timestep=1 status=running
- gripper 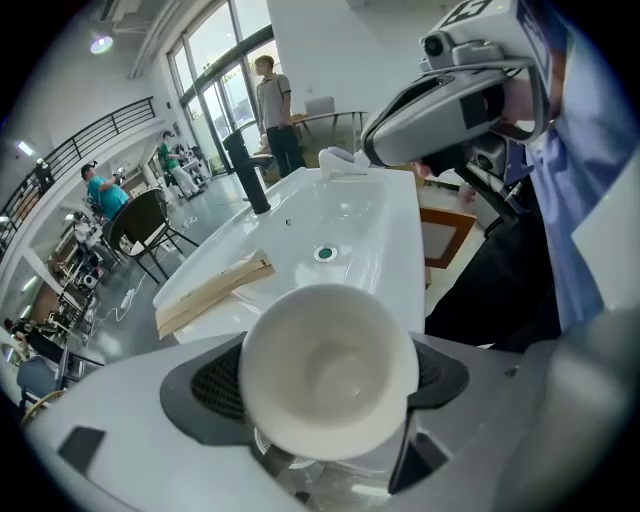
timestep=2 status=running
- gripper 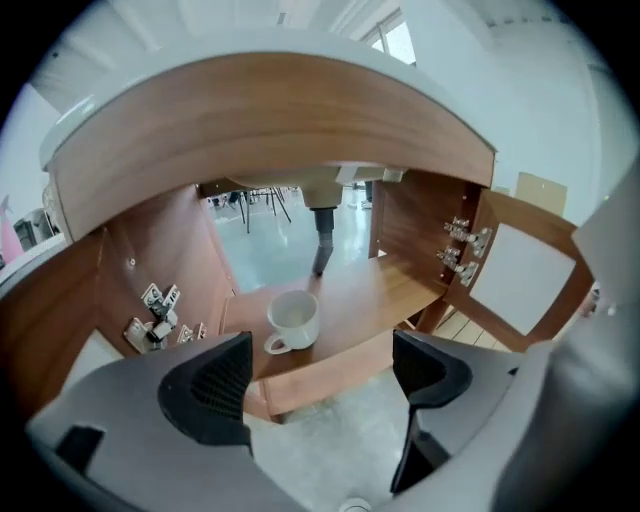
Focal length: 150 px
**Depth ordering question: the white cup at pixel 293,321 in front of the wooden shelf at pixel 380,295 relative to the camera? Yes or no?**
Yes

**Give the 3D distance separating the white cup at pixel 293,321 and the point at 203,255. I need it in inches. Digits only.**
9.4

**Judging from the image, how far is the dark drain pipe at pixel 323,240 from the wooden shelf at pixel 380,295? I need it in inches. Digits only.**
7.1

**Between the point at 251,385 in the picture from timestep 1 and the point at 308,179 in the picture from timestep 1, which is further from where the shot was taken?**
point at 308,179 in the picture from timestep 1

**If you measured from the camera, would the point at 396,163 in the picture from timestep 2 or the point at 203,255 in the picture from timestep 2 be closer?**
point at 396,163 in the picture from timestep 2

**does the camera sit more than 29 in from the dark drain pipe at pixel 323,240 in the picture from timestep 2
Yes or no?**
No

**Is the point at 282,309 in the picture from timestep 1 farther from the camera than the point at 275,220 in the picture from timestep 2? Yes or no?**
No

